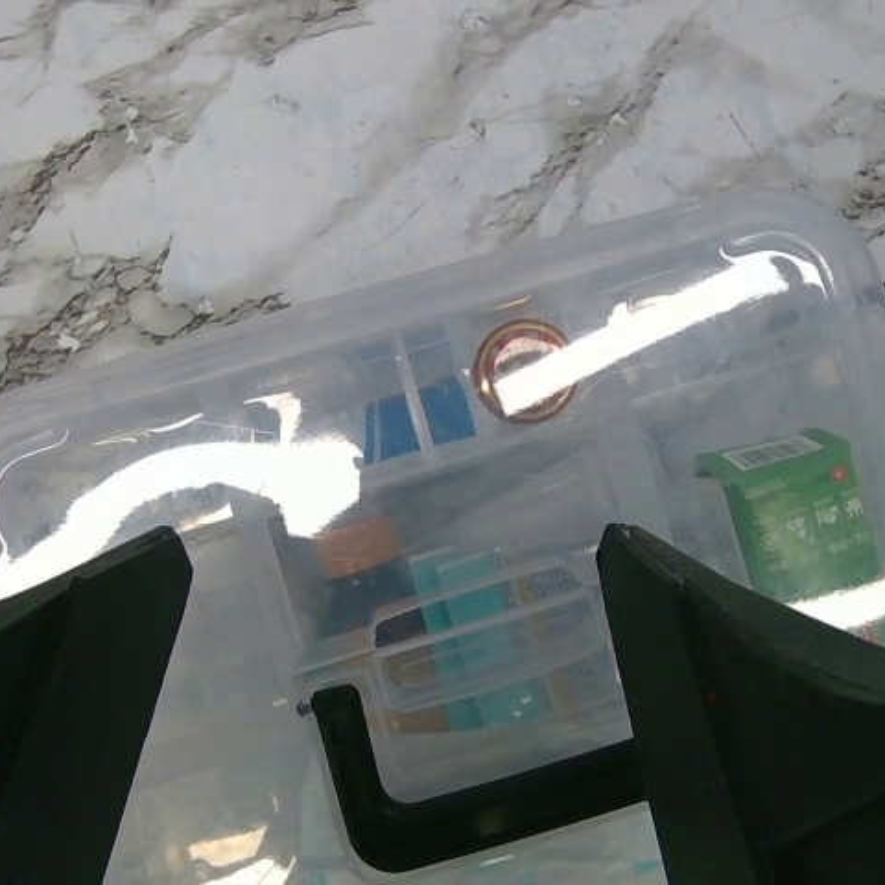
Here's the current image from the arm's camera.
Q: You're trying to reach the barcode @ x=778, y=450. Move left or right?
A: It's right for the barcode @ x=778, y=450.
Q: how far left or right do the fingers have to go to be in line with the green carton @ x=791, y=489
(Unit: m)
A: My estimate is 0.09 m to the right.
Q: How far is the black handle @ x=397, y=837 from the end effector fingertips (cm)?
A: Roughly 6 cm.
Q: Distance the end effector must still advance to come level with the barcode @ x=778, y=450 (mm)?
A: It's 23 mm.
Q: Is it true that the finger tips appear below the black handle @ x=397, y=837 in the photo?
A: No.
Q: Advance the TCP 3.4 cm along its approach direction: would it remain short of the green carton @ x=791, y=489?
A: No
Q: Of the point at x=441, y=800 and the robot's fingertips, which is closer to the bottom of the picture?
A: The point at x=441, y=800 is closer to the bottom edge than the robot's fingertips.
